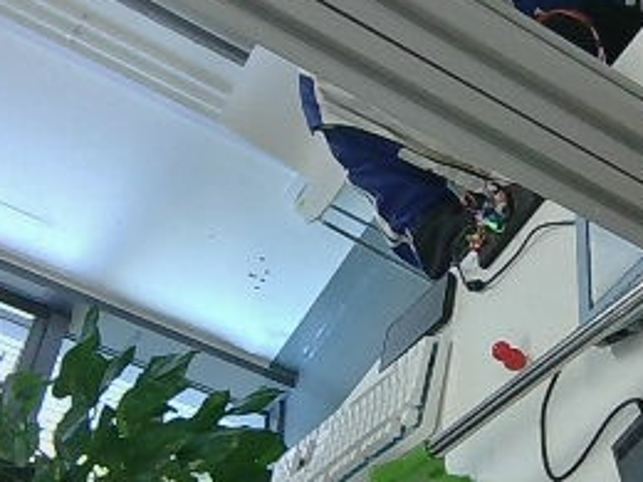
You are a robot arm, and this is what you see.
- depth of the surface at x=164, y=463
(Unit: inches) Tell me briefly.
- 117.9 in from the camera.
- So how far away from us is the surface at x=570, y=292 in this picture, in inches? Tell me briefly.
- Roughly 42.3 in from the viewpoint.
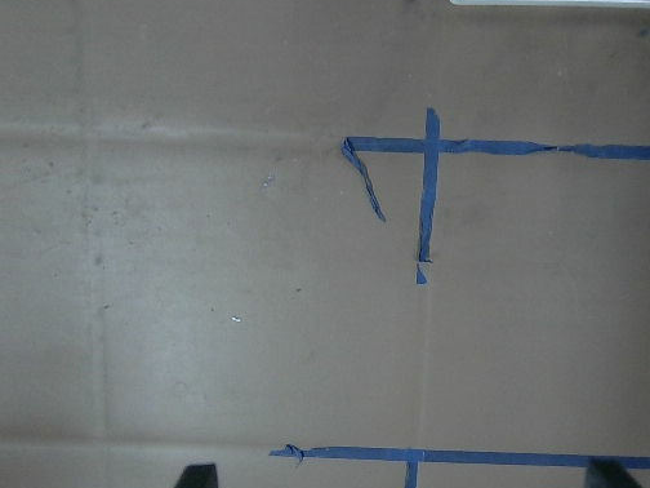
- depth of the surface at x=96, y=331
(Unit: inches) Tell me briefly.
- 18.3 in from the camera.
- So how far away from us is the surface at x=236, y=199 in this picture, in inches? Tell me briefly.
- Roughly 17.5 in from the viewpoint.
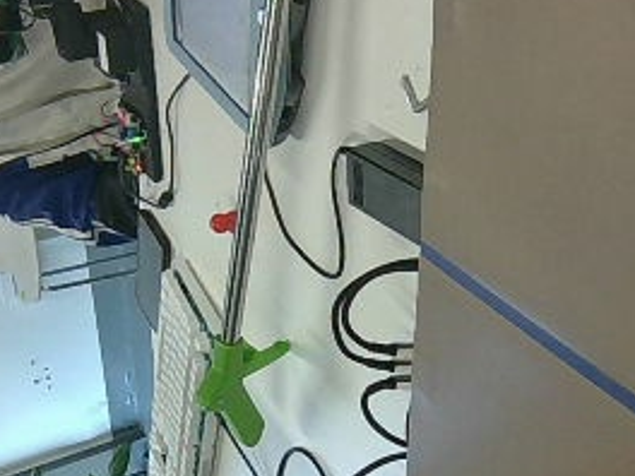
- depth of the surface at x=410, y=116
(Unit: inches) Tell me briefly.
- 31.6 in from the camera.
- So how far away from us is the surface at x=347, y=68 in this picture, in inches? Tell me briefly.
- Roughly 33.8 in from the viewpoint.
